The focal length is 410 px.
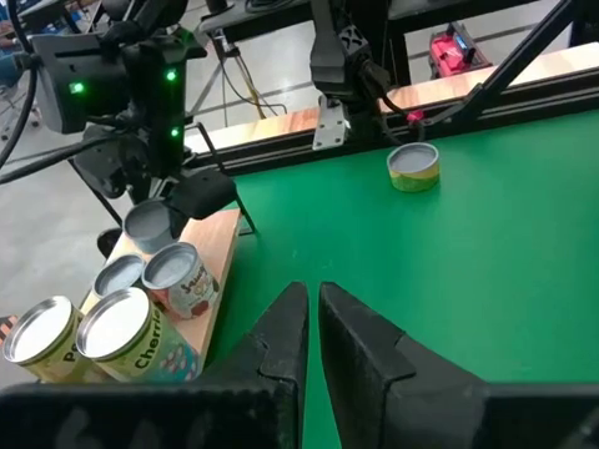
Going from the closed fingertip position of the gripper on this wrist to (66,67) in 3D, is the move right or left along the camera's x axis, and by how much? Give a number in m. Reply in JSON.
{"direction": "left", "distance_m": 0.189}

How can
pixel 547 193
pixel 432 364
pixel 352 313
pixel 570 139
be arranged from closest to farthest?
1. pixel 432 364
2. pixel 352 313
3. pixel 547 193
4. pixel 570 139

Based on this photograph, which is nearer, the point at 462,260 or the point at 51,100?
the point at 51,100

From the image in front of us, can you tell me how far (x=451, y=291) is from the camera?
424 mm

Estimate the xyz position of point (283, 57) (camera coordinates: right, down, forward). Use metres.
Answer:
(-0.139, -1.431, 3.477)

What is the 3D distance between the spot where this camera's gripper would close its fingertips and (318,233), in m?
0.43

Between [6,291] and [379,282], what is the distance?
2574 mm

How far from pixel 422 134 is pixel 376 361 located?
59.1 centimetres

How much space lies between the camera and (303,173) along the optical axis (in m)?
0.65

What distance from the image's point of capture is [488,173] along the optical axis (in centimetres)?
52.9

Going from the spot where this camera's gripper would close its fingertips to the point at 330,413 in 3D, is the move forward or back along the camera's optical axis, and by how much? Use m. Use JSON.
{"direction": "forward", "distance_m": 0.262}

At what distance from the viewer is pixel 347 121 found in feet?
2.09

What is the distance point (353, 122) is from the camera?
0.63 meters

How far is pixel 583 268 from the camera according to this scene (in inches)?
15.78

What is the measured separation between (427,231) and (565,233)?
0.450 feet

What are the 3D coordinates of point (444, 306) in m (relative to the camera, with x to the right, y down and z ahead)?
(0.146, 0.082, 0.415)

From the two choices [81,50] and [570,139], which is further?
[570,139]

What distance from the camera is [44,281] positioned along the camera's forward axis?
2.21 meters

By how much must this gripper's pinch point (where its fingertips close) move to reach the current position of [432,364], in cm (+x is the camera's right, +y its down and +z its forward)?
(1.7, 0.2, -4.6)

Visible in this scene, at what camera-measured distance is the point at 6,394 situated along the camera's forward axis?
0.108 feet

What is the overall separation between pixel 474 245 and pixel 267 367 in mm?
442

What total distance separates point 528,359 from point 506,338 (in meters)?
0.02

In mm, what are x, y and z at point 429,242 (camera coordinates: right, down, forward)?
(150, 21, 478)

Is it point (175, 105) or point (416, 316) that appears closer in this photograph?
point (175, 105)

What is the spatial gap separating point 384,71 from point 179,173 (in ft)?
1.13

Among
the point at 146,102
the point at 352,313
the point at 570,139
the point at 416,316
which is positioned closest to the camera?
the point at 352,313

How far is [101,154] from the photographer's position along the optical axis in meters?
0.38
